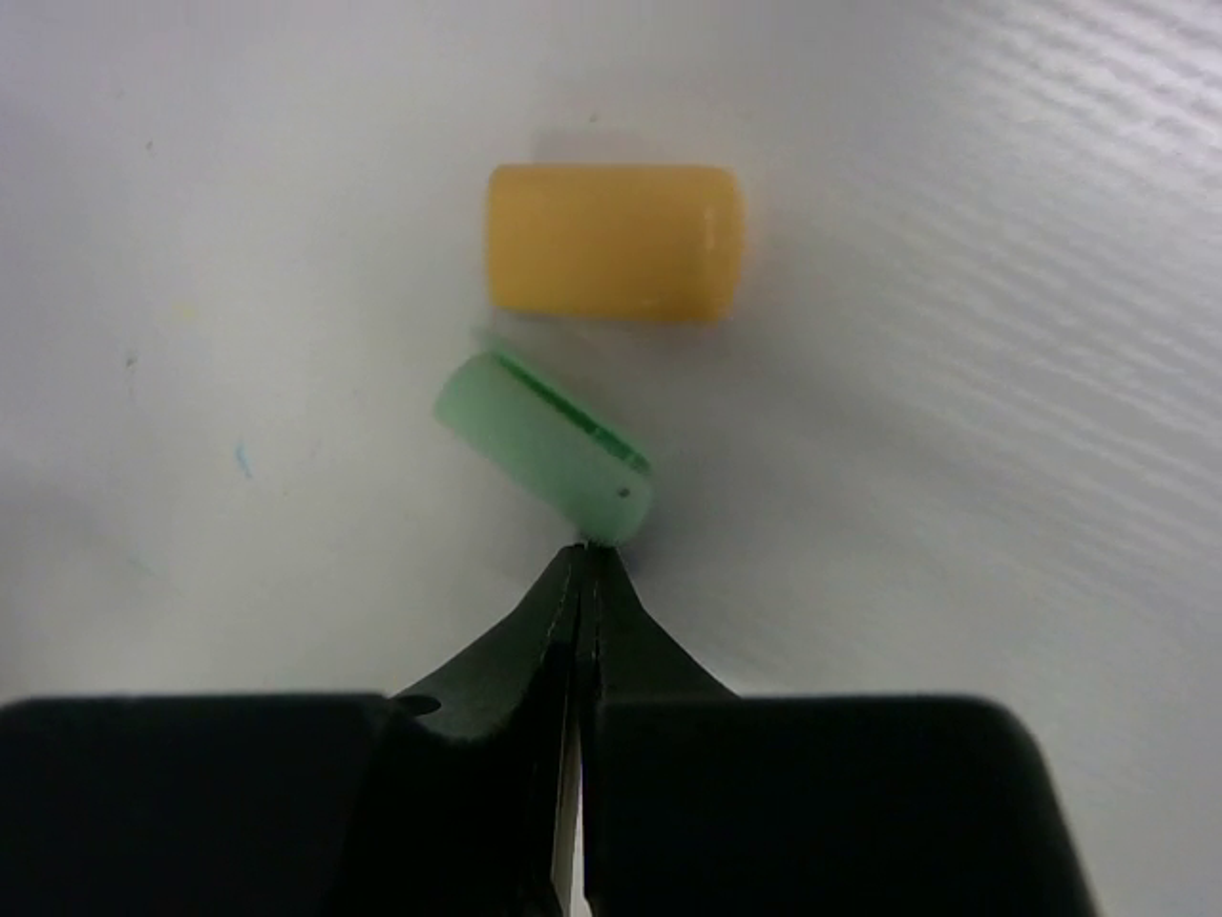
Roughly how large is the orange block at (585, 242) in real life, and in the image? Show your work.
True size ≈ 4.0 cm
Endpoints: (487, 242), (743, 242)
Apparent size = 743 - 487 = 256 px
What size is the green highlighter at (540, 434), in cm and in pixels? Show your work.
True size ≈ 4.5 cm
Endpoints: (458, 369), (645, 518)
Apparent size = √((645 - 458)² + (518 - 369)²) = 239 px
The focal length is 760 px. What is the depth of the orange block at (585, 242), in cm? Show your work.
Distance = focal length · true size / apparent size = 760 · 4.0 / 256 = 11.9 cm
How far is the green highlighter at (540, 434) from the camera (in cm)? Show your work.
Distance = focal length · true size / apparent size = 760 · 4.5 / 239 = 14.3 cm
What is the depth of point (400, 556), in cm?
16.3
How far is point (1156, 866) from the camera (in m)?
0.133
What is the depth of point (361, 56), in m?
0.133
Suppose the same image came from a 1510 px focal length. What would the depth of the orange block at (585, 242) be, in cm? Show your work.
Distance = focal length · true size / apparent size = 1510 · 4.0 / 256 = 23.6 cm
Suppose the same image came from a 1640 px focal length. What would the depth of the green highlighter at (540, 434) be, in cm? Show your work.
Distance = focal length · true size / apparent size = 1640 · 4.5 / 239 = 30.9 cm
